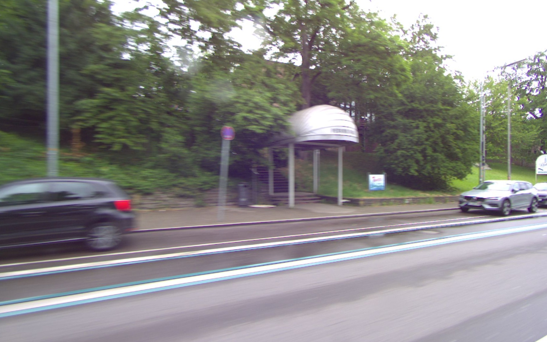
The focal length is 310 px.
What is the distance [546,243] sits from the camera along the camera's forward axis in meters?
6.98

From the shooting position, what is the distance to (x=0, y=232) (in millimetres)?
5440

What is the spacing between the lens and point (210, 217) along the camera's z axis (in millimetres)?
10270

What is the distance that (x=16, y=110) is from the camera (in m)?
12.4

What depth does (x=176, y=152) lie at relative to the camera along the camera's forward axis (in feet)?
40.9

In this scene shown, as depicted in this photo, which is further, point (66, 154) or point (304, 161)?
point (304, 161)

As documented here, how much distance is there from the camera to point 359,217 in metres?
11.3

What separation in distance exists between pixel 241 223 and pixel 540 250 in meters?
7.32

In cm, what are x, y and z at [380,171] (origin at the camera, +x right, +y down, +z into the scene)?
(702, 0, 1985)

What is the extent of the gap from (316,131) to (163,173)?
21.6 feet

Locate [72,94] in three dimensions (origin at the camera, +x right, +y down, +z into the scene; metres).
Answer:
(-8.26, -3.02, 12.70)

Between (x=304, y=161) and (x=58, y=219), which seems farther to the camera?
(x=304, y=161)

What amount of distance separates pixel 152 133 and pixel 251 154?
769cm

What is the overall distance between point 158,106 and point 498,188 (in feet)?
56.2

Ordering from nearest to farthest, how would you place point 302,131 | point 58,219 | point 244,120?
point 58,219
point 244,120
point 302,131

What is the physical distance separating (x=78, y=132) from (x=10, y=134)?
2.82 m

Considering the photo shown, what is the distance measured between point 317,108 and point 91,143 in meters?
9.96

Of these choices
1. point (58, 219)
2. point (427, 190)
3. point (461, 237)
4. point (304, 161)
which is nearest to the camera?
point (58, 219)

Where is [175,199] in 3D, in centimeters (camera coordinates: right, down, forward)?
(-402, 110, 1256)

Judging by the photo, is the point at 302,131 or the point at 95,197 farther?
the point at 302,131

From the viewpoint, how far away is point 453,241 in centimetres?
716

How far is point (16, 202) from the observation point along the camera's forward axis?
5698 millimetres

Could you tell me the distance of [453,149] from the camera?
724 inches
